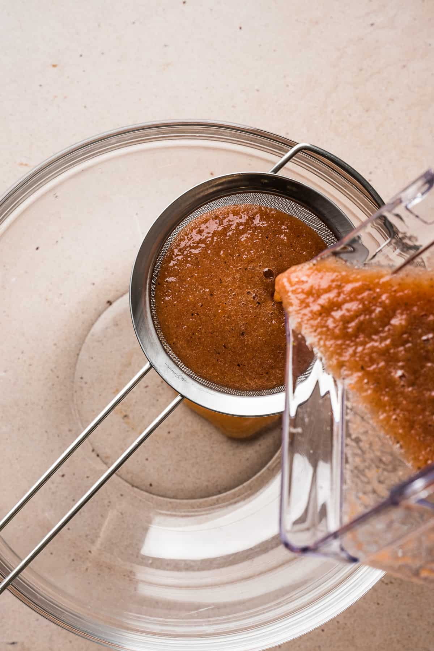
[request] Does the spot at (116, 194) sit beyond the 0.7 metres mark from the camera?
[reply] No
